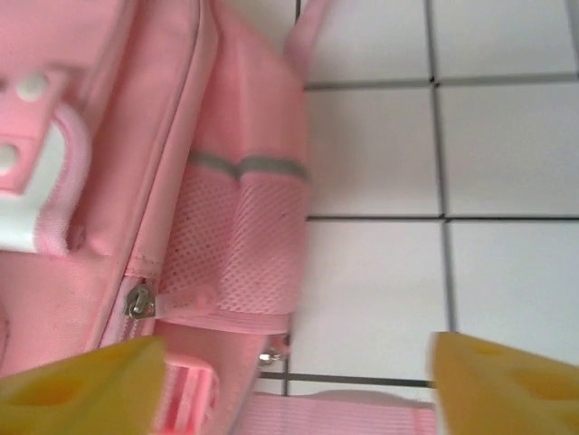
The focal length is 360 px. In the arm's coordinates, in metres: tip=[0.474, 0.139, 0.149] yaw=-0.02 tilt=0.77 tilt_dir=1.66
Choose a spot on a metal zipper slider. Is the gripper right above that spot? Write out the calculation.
Metal zipper slider: pixel (139, 307)
Where the gripper would land: (320, 341)
Gap right in the image ≈ -0.066 m
Gap up in the image ≈ 0.016 m
Image right, in the arm's axes = (cos(yaw), sin(yaw)) = (cos(-0.02), sin(-0.02)) = (1.000, -0.020)
Image up, in the arm's axes = (-sin(yaw), cos(yaw)) = (0.020, 1.000)
Move = gap right × image right + gap up × image up = -0.066 × (1.000, -0.020) + 0.016 × (0.020, 1.000) = (-0.066, 0.017) m
Goal = tip + move = (0.474, 0.139) + (-0.066, 0.017) = (0.408, 0.156) m
Length of the move = √((-0.066)² + 0.017²) = 0.068 m
Lined up (within 0.02 m)? 0.068 ≥ 0.02, so no
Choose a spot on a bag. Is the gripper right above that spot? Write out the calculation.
Bag: pixel (154, 135)
Where the gripper would land: (320, 341)
Gap right in the image ≈ -0.068 m
Gap up in the image ≈ 0.093 m
Image right, in the arm's axes = (cos(yaw), sin(yaw)) = (cos(-0.02), sin(-0.02)) = (1.000, -0.020)
Image up, in the arm's axes = (-sin(yaw), cos(yaw)) = (0.020, 1.000)
Move = gap right × image right + gap up × image up = -0.068 × (1.000, -0.020) + 0.093 × (0.020, 1.000) = (-0.066, 0.094) m
Goal = tip + move = (0.474, 0.139) + (-0.066, 0.094) = (0.408, 0.233) m
Length of the move = √((-0.066)² + 0.094²) = 0.115 m
Lined up (within 0.02 m)? 0.115 ≥ 0.02, so no
